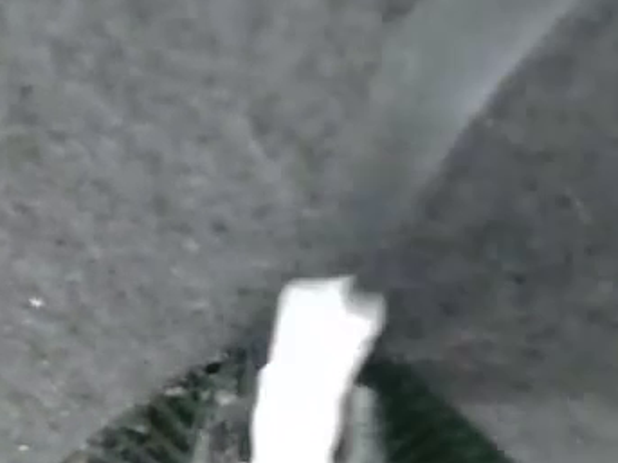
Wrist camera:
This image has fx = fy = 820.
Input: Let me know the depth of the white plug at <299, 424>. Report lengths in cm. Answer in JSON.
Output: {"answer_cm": 11.3}
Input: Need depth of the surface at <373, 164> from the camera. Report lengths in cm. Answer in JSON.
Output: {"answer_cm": 9.3}
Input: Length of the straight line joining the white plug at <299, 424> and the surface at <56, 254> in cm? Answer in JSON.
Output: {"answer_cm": 4.1}
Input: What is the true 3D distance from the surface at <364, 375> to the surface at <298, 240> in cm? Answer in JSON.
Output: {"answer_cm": 2.6}
